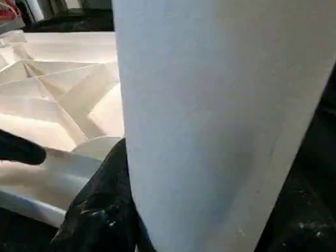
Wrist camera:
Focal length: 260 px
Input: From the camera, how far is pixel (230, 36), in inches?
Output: 1.6 in
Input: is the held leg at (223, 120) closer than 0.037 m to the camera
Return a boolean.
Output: false
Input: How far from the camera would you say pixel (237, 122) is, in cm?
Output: 4.8 cm
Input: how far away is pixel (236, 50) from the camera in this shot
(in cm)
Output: 4.1 cm
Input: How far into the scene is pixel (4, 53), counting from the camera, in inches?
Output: 17.7 in
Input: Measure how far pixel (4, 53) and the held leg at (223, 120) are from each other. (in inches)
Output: 20.2 in
